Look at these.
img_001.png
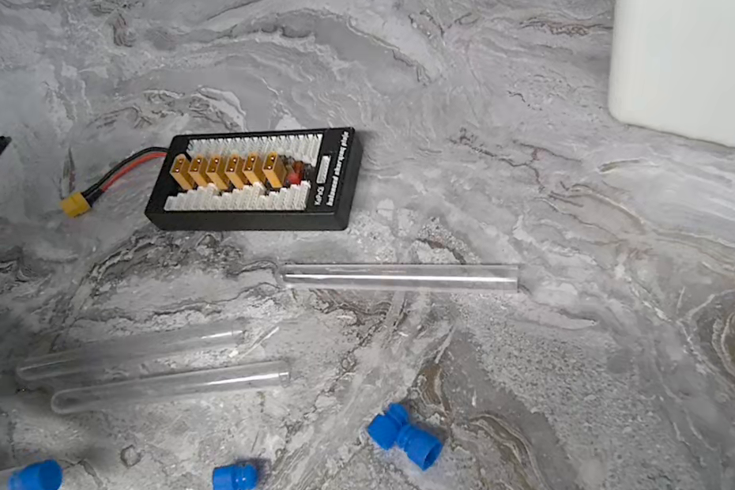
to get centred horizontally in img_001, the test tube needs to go right.
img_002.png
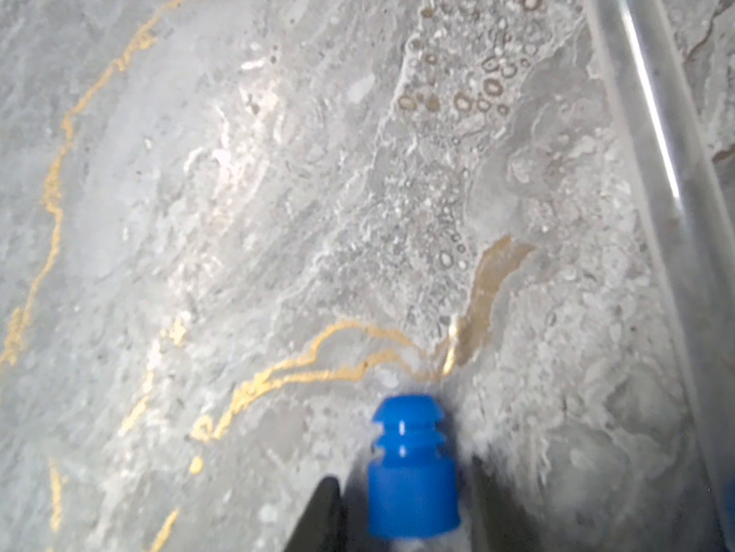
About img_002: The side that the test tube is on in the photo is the right.
